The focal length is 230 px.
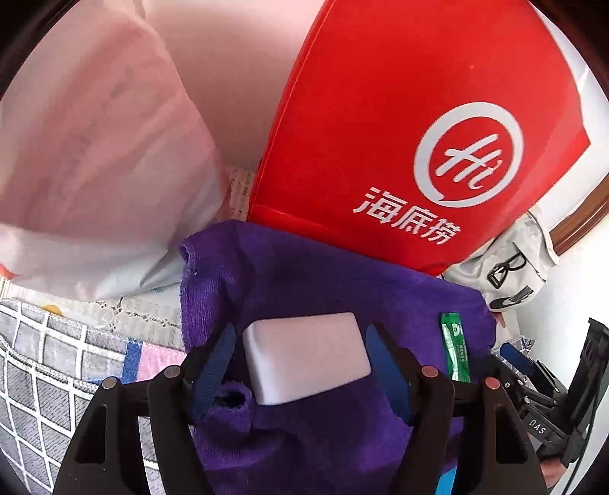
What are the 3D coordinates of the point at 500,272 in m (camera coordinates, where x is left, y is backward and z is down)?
(-0.269, -0.231, 0.010)

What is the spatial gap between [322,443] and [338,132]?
199 millimetres

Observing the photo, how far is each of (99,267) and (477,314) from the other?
0.382 meters

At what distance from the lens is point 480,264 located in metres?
0.240

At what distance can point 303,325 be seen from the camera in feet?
0.467

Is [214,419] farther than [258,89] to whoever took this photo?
No

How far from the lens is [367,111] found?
0.302 ft

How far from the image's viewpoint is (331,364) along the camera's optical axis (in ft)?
0.457

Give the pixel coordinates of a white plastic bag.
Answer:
(95, 160)

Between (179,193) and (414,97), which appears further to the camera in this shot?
(179,193)

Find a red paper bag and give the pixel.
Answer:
(400, 126)

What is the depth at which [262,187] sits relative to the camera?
0.475ft

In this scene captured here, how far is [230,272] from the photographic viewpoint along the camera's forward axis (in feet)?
0.482

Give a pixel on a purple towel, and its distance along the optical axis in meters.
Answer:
[305,274], 0.185 meters

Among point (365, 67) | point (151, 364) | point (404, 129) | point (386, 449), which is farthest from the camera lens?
point (386, 449)

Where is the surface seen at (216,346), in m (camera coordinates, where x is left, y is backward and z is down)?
(0.034, -0.086, 0.033)

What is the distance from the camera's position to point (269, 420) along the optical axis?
12.5 centimetres

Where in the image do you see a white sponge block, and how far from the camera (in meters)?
[306,358], 0.132 meters

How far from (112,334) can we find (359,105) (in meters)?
0.207

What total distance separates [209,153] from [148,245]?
6.4 centimetres

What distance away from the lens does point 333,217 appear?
0.534 feet
